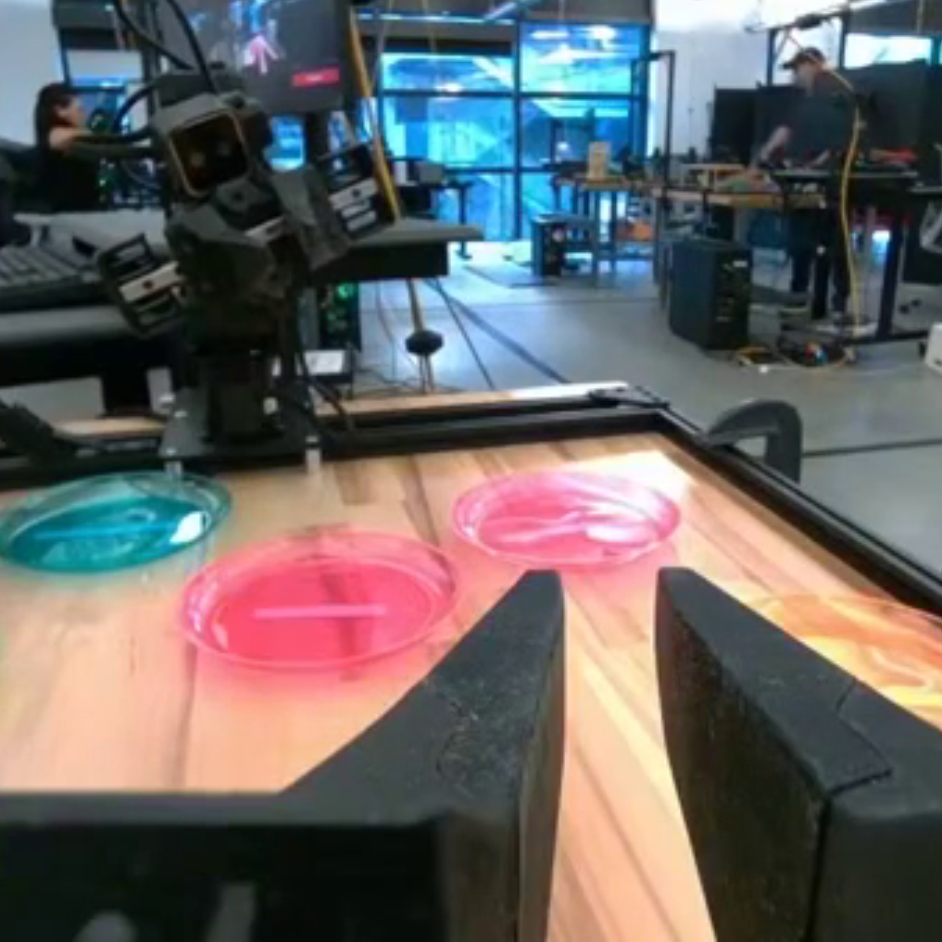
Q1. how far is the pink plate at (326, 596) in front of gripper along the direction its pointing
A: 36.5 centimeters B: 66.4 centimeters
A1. A

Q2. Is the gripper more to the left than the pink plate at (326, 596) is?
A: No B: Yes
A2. A

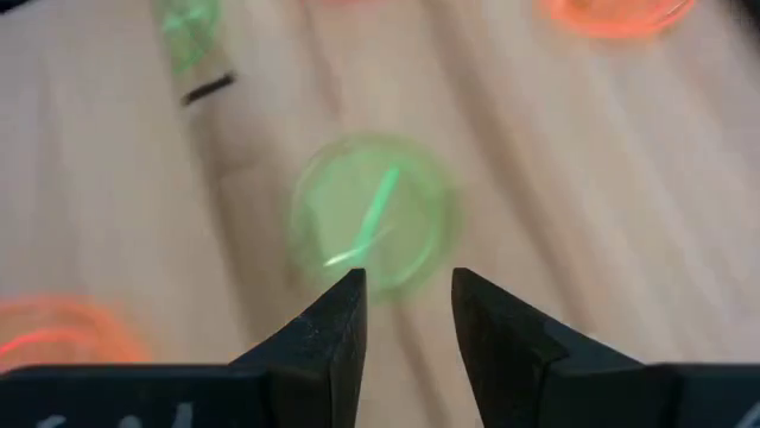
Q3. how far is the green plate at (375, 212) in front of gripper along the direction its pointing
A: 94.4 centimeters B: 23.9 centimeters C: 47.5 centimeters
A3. B

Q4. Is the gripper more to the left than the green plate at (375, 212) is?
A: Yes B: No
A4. B

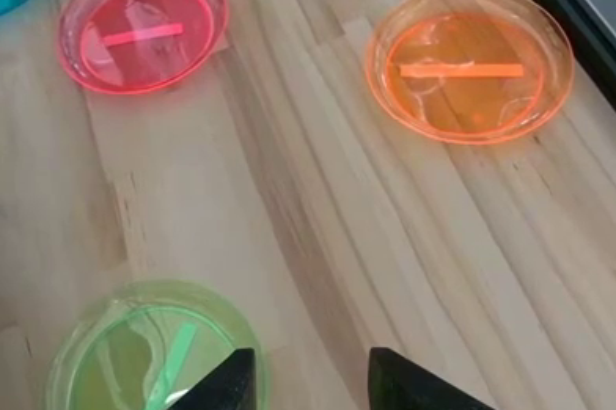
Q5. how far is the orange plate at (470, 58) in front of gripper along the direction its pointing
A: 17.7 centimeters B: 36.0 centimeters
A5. B

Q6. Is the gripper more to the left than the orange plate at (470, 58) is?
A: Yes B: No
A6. A

